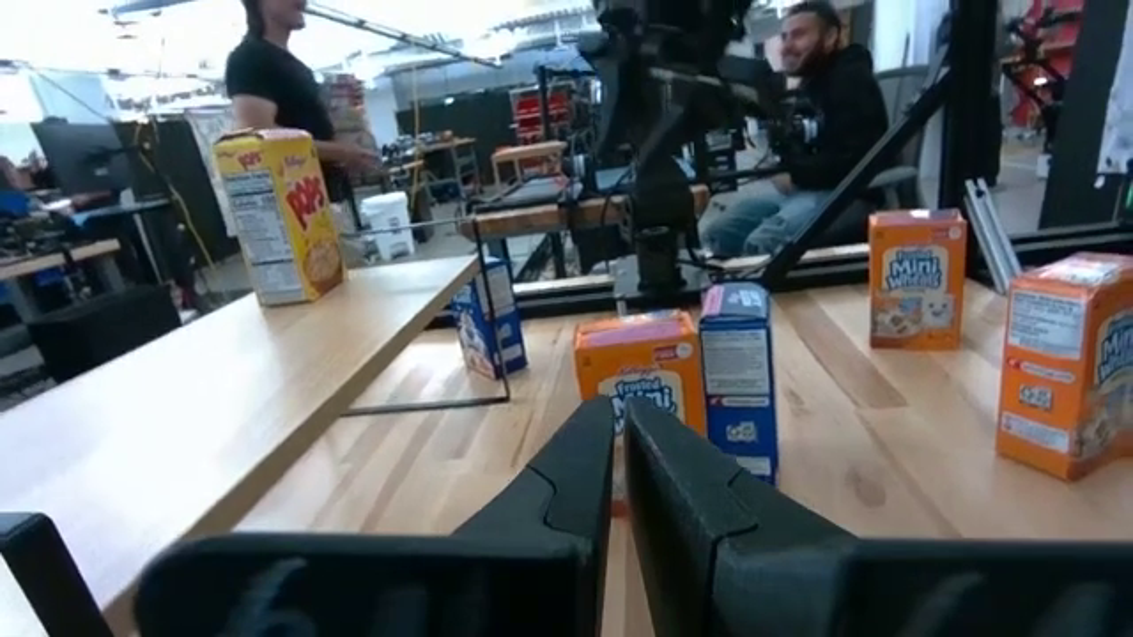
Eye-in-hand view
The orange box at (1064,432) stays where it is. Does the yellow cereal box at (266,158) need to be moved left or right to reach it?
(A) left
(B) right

(B) right

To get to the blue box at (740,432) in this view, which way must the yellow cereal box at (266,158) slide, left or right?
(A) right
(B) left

(A) right

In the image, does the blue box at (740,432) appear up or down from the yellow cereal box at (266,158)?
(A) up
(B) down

(B) down

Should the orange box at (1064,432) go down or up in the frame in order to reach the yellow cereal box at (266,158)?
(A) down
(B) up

(B) up

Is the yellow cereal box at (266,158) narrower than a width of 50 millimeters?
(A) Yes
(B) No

(B) No

